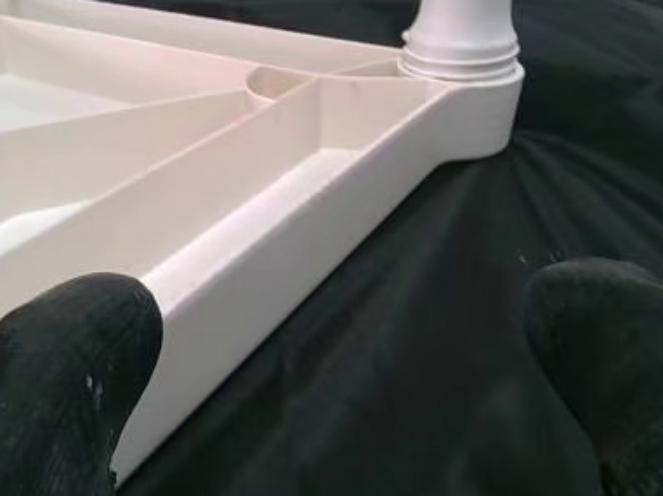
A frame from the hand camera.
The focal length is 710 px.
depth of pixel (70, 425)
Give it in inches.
2.7 in
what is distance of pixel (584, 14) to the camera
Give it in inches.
17.1 in
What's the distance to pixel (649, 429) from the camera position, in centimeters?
7.5 cm
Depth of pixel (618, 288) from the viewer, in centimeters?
8.7 cm
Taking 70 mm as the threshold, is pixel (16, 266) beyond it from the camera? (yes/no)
yes
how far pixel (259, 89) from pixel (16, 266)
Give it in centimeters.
15.9 cm
